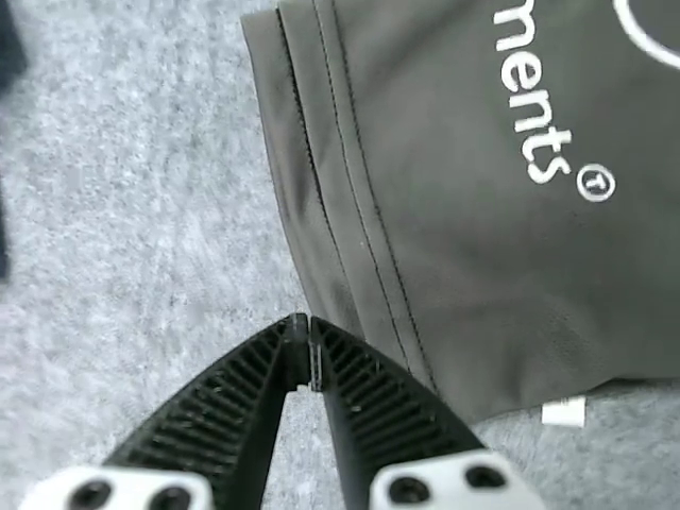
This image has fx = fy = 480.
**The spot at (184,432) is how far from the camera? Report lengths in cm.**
~8.6 centimetres

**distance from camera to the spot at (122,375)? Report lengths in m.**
~0.177 metres

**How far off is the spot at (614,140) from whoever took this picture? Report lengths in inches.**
~6.1 inches

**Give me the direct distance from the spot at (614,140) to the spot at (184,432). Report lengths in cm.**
~15.2 centimetres

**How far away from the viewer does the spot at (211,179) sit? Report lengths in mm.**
~171 millimetres

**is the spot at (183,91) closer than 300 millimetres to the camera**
yep

